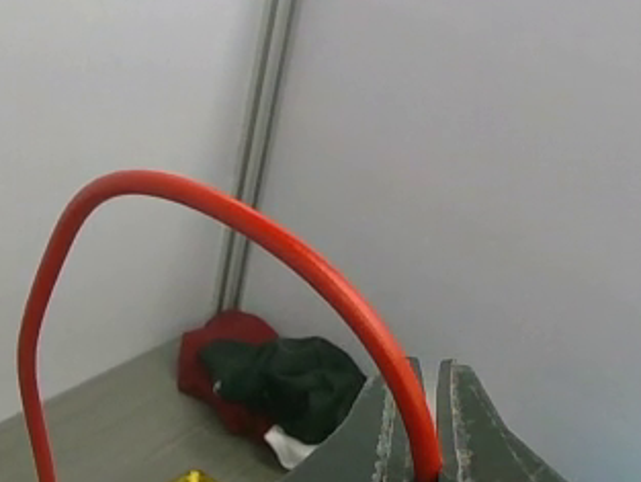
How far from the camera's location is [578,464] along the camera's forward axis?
870 mm

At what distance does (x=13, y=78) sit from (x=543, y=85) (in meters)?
0.483

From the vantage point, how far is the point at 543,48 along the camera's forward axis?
2.530 feet

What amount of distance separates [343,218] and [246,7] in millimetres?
263

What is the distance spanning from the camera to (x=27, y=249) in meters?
0.844

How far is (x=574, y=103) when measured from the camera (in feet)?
2.513

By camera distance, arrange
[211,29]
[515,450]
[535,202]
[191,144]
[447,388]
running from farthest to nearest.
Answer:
[191,144] > [211,29] > [535,202] > [447,388] > [515,450]

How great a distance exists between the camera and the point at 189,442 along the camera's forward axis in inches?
37.29

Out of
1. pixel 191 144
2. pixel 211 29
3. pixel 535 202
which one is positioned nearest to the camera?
pixel 535 202

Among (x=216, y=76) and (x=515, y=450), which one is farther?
(x=216, y=76)

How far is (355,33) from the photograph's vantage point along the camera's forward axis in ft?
2.961

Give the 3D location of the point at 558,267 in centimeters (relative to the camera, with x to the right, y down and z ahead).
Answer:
(25.0, 2.8, 82.4)

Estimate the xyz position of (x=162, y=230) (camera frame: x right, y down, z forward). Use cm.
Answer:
(-18.2, -1.1, 98.7)

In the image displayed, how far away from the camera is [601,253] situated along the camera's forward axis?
0.790m

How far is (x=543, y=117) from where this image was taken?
79.0 cm

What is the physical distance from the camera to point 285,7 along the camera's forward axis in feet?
3.053

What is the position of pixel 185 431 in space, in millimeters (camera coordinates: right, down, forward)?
(-155, 222, 962)

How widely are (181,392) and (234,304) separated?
16.4 cm

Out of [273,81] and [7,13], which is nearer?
[7,13]

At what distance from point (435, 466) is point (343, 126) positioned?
87.3cm

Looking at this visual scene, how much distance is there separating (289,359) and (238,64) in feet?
1.130

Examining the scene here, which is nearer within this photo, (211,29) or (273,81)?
(211,29)

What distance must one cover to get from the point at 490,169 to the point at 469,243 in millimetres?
90
